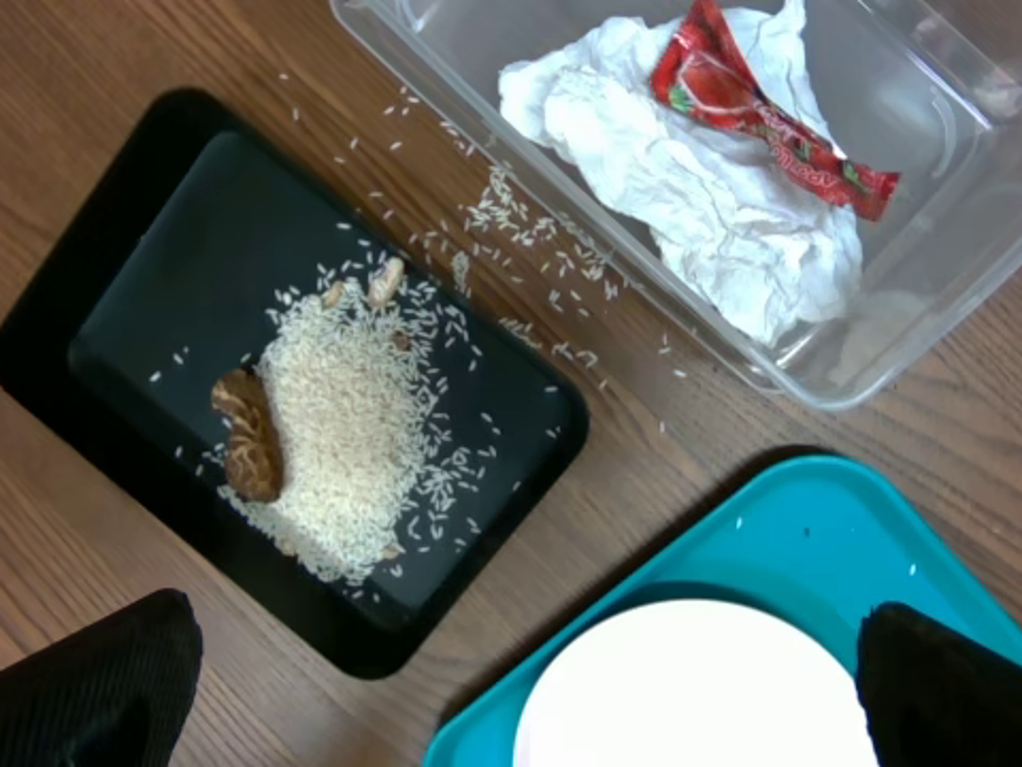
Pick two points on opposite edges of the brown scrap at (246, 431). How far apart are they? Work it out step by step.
Real size ~ 7.0 cm
Endpoints: (235, 372), (261, 502)
Size in pixels = sqrt((261 - 235)**2 + (502 - 372)**2) = 133 px
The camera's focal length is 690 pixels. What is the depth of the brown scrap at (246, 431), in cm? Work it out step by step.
Depth = focal length * real size / size in pixels = 690 * 7.0 / 133 = 36.3 cm
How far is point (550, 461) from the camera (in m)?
0.37
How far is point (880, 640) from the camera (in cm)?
9.1
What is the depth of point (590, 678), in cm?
36.5
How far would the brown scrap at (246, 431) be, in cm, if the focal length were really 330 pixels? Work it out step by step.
Depth = focal length * real size / size in pixels = 330 * 7.0 / 133 = 17.4 cm
